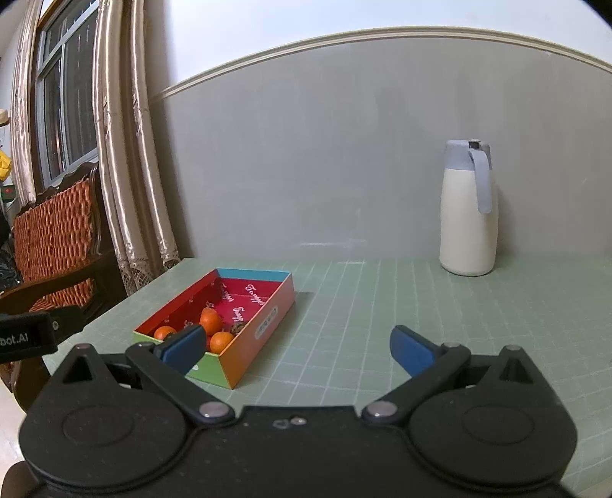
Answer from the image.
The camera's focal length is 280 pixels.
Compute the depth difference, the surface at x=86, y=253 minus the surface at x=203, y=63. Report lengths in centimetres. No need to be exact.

16

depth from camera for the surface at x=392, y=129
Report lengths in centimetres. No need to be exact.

56

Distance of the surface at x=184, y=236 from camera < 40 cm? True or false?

false

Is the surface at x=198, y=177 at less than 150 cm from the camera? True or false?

true

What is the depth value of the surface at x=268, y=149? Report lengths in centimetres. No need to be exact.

67

